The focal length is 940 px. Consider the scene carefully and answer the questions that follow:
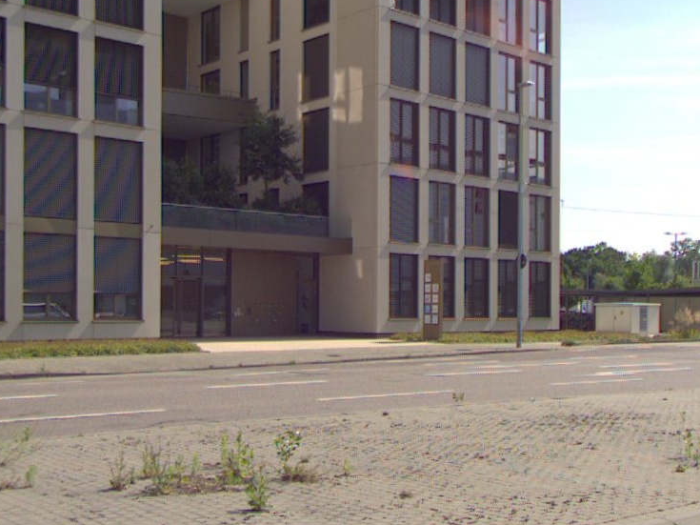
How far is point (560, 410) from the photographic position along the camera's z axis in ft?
35.4

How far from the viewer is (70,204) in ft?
109

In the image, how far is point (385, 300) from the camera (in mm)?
44615

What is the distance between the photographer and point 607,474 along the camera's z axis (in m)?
6.81

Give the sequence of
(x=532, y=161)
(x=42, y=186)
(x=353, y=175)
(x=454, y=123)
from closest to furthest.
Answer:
(x=42, y=186), (x=353, y=175), (x=454, y=123), (x=532, y=161)

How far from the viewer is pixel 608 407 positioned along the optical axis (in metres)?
11.1

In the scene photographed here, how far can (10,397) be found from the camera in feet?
43.3

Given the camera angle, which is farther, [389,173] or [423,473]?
[389,173]

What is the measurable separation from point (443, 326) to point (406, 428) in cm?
3239

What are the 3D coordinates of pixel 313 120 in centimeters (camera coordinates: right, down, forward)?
(-184, -675, 4707)

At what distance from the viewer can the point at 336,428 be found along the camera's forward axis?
8.94 m

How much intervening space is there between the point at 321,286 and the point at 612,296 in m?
19.7

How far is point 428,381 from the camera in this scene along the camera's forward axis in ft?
55.2

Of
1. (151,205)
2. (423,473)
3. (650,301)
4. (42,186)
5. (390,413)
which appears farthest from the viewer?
(650,301)

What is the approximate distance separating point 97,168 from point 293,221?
12.0m

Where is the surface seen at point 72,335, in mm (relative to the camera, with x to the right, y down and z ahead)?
(-8887, 2273, 29551)

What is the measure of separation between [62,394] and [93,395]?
49cm

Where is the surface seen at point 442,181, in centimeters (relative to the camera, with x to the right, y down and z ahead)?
(462, -391, 4789)

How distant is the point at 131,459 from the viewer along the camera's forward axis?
7.04 m

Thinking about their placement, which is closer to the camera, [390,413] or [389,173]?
[390,413]

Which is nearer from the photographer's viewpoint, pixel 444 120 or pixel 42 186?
pixel 42 186

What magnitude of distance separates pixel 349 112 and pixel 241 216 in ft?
24.7

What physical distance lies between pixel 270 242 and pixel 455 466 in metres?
38.0
